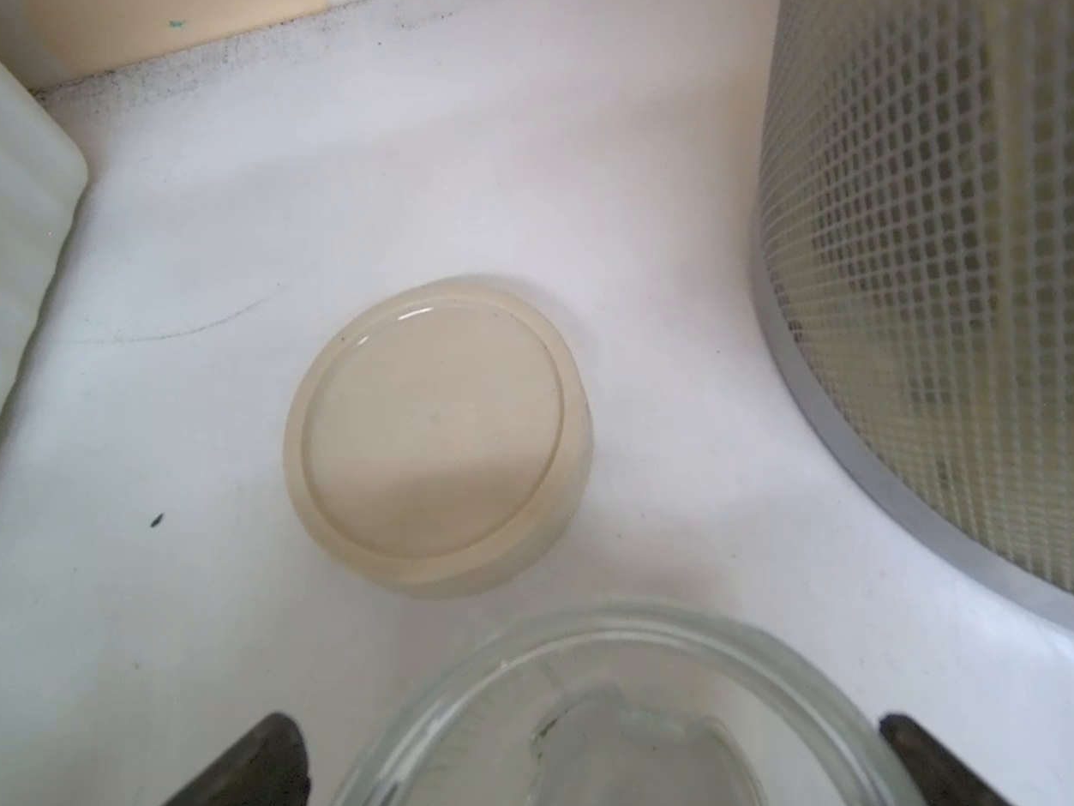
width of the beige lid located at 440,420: 0.09 m
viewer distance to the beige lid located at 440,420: 0.17 m
